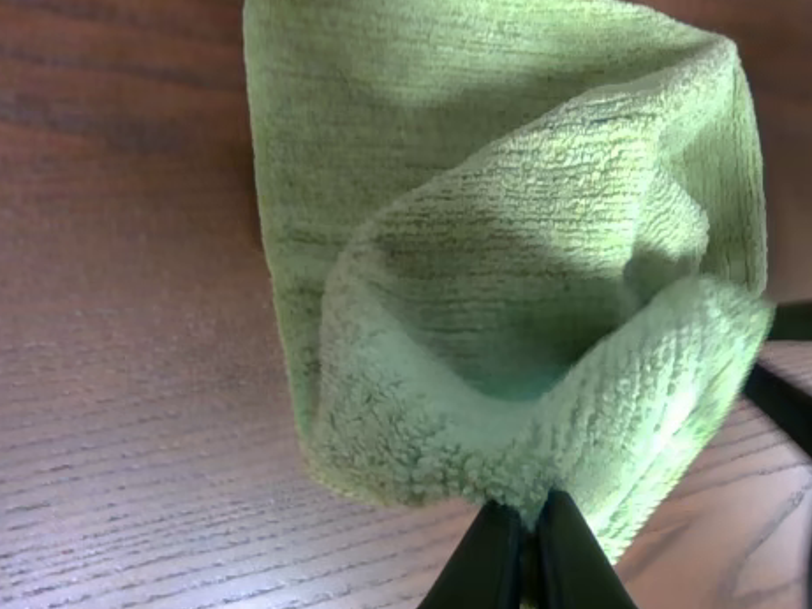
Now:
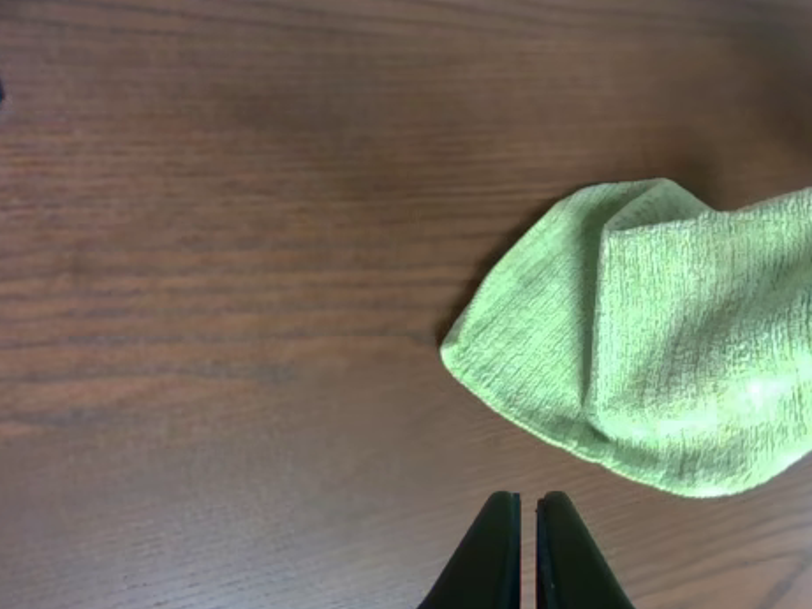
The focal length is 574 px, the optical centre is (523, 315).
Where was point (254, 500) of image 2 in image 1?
[97, 339]
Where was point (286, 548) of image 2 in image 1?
[153, 417]
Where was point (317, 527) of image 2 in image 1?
[208, 388]
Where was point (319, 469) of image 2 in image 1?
[214, 299]
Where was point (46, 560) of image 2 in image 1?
out of view
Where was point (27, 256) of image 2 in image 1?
out of view
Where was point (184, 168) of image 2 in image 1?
out of view
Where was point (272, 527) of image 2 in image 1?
[129, 383]
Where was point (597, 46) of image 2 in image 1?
out of view
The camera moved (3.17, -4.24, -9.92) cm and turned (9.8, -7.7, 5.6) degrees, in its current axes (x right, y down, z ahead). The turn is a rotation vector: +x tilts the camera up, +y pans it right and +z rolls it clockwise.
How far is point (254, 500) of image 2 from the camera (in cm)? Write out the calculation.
Same point in image 1: (97, 339)
Lens distortion: small
With the camera's turn undone = (97, 339) rotated by (-9.8, 7.7, -5.6) degrees = (206, 469)
Parallax in x = 206 − 254 = -48 px
Pixels from centre = 206 − 523 = -317 px
Depth = (focal length × move right − pixels from centre × move ahead) ÷ parallax = (574 × 3.17 − (-317) × (-9.92)) ÷ (-48) = (1819.58 − 3144.64) ÷ (-48) = -1325.06 ÷ (-48) = 27.6 cm
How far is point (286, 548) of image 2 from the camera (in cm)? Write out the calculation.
Same point in image 1: (153, 417)
Lens distortion: small
With the camera's turn undone = (153, 417) rotated by (-9.8, 7.7, -5.6) degrees = (255, 543)
Parallax in x = 255 − 286 = -31 px
Pixels from centre = 255 − 523 = -268 px
Depth = (focal length × move right − pixels from centre × move ahead) ÷ parallax = (574 × 3.17 − (-268) × (-9.92)) ÷ (-31) = (1819.58 − 2658.56) ÷ (-31) = -838.98 ÷ (-31) = 27.1 cm
